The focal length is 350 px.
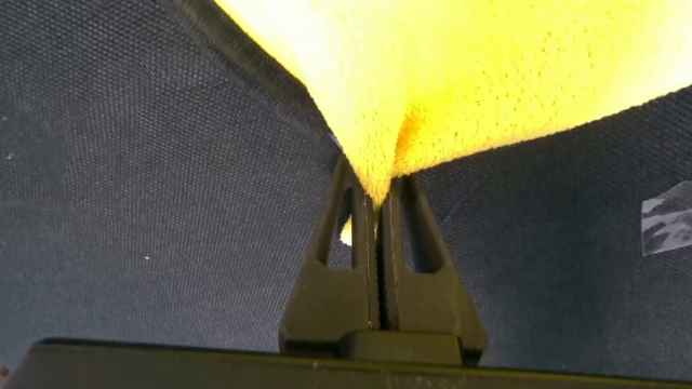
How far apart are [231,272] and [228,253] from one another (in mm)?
13

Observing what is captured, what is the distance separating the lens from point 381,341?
0.07 m

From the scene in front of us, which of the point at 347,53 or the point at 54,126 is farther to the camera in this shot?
the point at 54,126

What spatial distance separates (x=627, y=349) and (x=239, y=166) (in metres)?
0.22

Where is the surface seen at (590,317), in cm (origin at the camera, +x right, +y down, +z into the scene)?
(12.4, 6.1, 17.0)

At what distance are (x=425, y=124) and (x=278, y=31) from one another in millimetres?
57

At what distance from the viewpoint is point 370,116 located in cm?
11.1

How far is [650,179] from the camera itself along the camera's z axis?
0.426 feet

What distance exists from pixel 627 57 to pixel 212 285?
7.72 inches

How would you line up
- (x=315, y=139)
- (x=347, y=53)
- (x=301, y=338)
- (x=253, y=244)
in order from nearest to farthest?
(x=301, y=338)
(x=347, y=53)
(x=315, y=139)
(x=253, y=244)

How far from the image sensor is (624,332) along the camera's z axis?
174 mm

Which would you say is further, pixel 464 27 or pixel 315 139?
pixel 315 139

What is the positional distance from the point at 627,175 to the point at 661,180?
0.01m

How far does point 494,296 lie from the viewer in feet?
0.56

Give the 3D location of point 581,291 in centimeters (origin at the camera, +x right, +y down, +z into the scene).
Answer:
(11.3, 4.6, 16.2)

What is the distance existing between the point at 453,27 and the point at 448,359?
0.317ft

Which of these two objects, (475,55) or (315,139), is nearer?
(475,55)

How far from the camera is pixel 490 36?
0.364 feet

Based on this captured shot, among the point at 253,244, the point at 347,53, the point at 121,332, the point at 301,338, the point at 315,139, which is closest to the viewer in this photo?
the point at 301,338

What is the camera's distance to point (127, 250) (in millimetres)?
175

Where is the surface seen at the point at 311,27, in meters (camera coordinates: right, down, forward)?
(-0.008, -0.051, 0.108)

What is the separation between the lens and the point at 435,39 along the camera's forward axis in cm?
11.3

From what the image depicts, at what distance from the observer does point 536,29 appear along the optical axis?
0.11 meters
